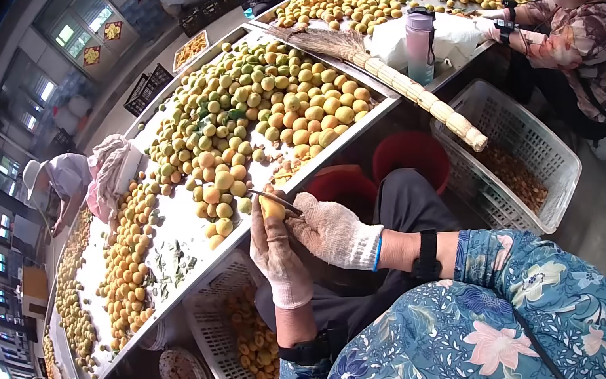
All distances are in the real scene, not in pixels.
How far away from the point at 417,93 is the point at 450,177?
0.46m

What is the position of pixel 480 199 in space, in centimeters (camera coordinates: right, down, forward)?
(61.3, 2.7, 69.0)

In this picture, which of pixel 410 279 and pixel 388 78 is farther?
pixel 388 78

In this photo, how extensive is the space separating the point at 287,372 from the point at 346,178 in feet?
2.11

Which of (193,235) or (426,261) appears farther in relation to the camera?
(193,235)

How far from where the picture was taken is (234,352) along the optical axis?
29.54 inches

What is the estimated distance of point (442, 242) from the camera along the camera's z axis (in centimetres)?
26.0

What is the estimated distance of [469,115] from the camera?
33.22 inches

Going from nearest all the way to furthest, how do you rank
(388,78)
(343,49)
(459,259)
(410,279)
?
(459,259) < (410,279) < (388,78) < (343,49)

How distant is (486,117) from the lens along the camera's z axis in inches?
30.37

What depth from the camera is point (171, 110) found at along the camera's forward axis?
0.99 metres

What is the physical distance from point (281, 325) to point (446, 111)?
20.01 inches

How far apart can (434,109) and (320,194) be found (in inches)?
20.17

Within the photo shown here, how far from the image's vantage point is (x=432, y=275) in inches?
10.18

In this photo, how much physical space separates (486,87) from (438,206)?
0.62 m

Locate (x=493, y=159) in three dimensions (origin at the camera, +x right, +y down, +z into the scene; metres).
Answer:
(0.766, -0.138, 0.770)

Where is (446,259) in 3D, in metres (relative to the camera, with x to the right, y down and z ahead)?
(0.171, 0.083, 0.249)

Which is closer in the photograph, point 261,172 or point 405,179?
point 405,179

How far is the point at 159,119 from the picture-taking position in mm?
1019

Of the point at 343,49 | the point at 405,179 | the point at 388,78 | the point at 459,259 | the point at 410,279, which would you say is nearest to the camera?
the point at 459,259

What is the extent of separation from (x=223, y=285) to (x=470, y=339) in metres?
0.87

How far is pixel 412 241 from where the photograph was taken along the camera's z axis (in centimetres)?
27.3

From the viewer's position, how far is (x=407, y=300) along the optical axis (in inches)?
10.12
